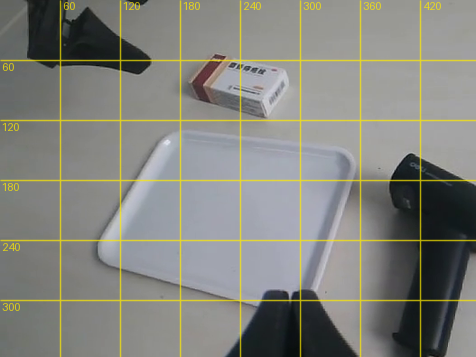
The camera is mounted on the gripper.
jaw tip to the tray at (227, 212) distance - 0.378 m
